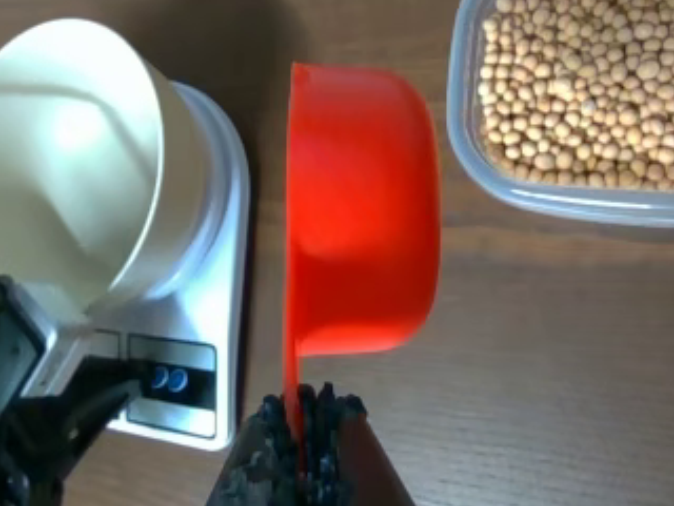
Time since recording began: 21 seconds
**I'm wondering how far the red scoop at (359, 207) is from the white bowl at (70, 157). Give it in metres.**
0.376 m

**From this vantage point, how far off is the surface at (595, 378)? Give it in metres.**
0.333 m

**Work out whether the red scoop at (359, 207) or the white bowl at (70, 157) is the more distant one.**
the white bowl

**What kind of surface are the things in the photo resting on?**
A brown wood-grain surface

**Distance, the surface at (502, 327) to the scale at (222, 251)? Give it in metres.**
0.160 m

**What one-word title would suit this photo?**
Scooping

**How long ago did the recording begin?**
21 seconds ago

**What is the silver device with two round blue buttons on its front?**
It looks like a kitchen scale.

